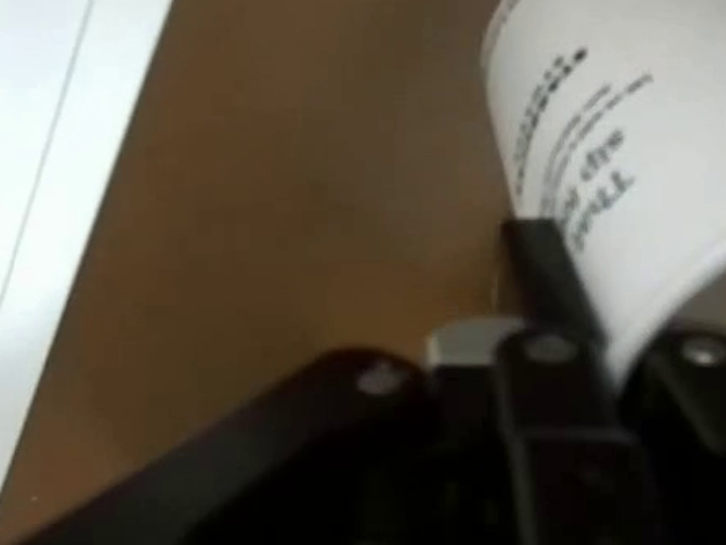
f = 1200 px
Point (472, 31) and point (656, 147): which one is nearer to the camera?
point (656, 147)
how far behind point (645, 85), depth-wise, is point (374, 242)? Round it.
14 cm
If I'm looking through this camera, how far away is point (266, 152)? Round it.
24 cm
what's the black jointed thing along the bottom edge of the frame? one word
Gripper
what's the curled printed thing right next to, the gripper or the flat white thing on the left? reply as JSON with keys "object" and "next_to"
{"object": "curled printed thing", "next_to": "gripper"}
Need the farther of point (186, 423) and the spot at pixel (310, 75) from the camera.
point (186, 423)
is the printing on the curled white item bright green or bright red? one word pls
Neither
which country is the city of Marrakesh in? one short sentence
Marrakesh is in Morocco.
